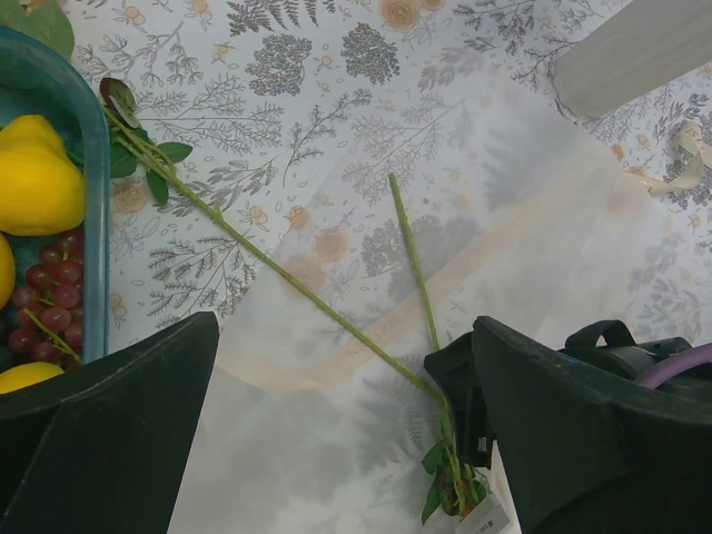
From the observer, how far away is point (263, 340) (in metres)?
0.383

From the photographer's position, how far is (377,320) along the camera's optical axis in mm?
410

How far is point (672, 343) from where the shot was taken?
250 mm

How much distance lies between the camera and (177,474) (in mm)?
117

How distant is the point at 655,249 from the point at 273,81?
46.2cm

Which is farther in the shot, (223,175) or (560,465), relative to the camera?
(223,175)

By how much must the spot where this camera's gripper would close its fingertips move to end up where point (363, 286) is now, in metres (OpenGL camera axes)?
(0.016, 0.004, -0.260)

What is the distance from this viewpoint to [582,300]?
469 mm

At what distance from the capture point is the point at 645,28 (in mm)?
374

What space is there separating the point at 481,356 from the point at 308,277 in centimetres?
27.0

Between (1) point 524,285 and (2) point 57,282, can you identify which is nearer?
(2) point 57,282

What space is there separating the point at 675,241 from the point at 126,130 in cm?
59.2

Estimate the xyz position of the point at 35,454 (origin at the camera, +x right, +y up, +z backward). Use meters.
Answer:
(-0.046, -0.027, -0.063)

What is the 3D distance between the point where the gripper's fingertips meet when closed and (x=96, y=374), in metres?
0.078

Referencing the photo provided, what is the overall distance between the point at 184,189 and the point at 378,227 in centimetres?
17.8

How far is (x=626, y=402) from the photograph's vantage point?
7.6 cm

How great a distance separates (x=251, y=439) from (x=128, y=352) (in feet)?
0.981

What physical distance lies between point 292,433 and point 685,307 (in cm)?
47.2

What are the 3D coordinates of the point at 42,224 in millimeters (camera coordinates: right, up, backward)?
(-208, 32, -294)

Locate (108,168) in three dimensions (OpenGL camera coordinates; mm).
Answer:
(-159, 68, -289)

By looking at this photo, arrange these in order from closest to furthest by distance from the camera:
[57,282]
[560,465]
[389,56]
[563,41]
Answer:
[560,465]
[57,282]
[389,56]
[563,41]

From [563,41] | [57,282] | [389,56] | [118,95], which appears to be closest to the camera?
[57,282]

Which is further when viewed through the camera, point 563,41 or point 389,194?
point 563,41

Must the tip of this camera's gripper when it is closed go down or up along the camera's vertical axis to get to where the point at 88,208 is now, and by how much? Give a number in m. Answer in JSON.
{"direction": "up", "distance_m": 0.059}

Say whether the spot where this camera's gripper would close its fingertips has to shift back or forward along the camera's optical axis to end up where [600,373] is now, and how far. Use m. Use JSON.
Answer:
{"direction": "back", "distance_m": 0.055}

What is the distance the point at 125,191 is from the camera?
14.32 inches

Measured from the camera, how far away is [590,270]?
47.4 centimetres
